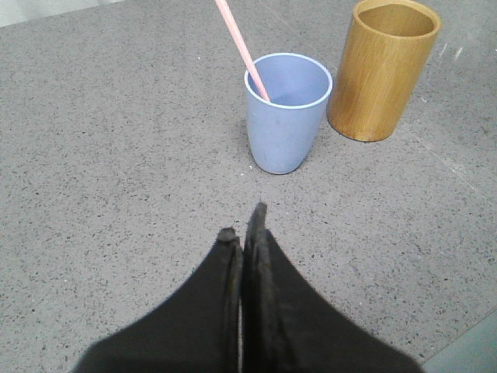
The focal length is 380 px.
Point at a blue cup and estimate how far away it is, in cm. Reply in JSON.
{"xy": [282, 124], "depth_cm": 32.9}
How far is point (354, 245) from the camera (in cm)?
35.3
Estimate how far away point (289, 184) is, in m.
0.40
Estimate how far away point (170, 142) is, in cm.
43.0
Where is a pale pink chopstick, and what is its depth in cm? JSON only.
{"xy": [242, 50], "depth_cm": 32.7}
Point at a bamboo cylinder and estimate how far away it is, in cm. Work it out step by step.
Location: (409, 26)
Edges: (342, 52), (415, 83)
Apparent span = sqrt((415 - 342)**2 + (83 - 52)**2) = 79 px
Physical span ~ 7.9 cm
Distance = focal length * physical span / apparent span = 380 * 7.9 / 79 = 38.0 cm
